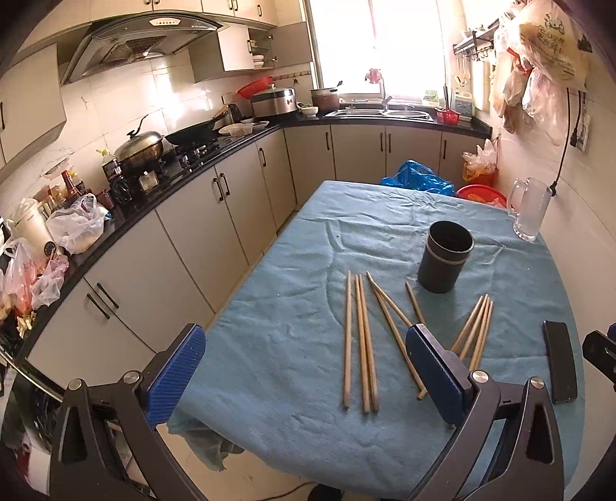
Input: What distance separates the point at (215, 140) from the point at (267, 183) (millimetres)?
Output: 453
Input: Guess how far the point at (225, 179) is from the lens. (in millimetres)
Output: 1124
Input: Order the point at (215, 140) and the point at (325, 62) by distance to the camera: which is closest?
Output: point at (215, 140)
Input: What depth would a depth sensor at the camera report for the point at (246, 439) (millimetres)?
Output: 228
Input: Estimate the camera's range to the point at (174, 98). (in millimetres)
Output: 1138
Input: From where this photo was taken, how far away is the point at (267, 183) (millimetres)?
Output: 1500
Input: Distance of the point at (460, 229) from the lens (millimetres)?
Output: 336
